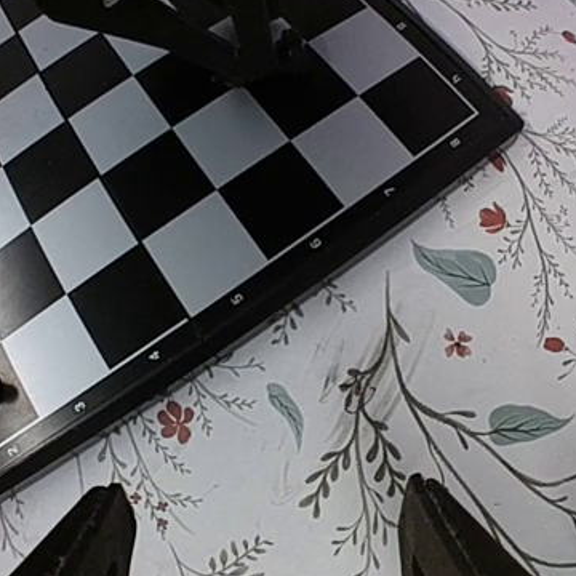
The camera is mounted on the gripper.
Measure how far the floral table cover at x=546, y=348 is from the gripper's fingertips. Reply in plain English.
Answer: Something like 132 mm.
Measure how far the black-and-grey chessboard at x=141, y=210 is from the gripper's fingertips. Reply in plain English.
Answer: Something like 121 mm.
